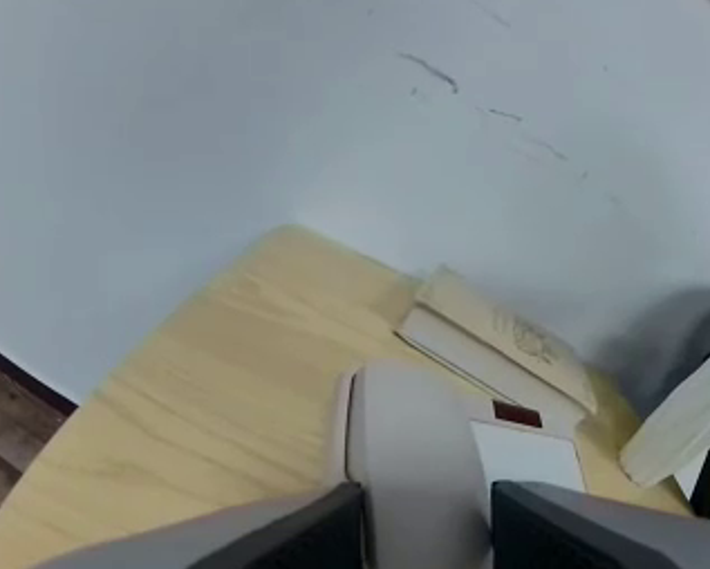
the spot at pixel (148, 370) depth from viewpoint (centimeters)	20.8
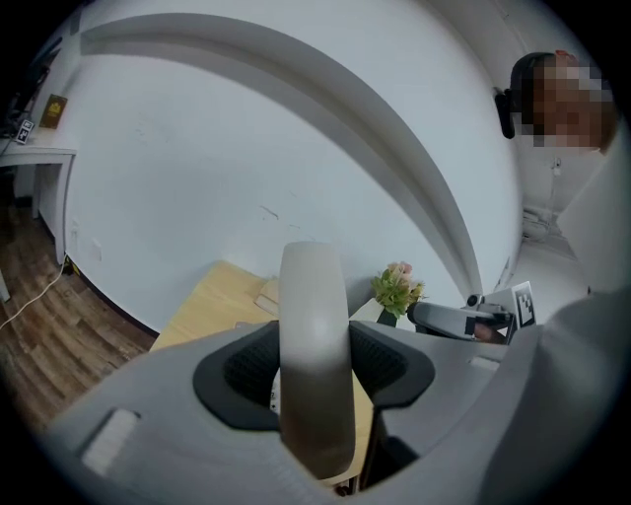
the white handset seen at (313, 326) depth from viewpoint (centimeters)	8.8
